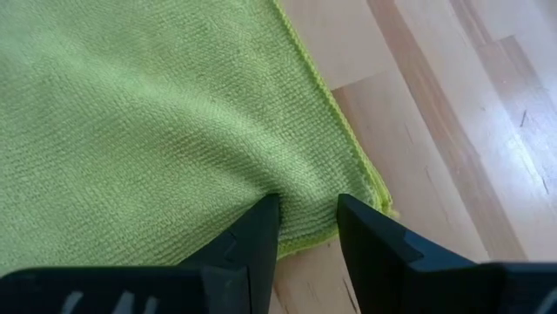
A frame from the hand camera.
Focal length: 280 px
Side offset from my fingertips to the cloth at column 304, row 205, in cm?
Left: 0.2 cm.

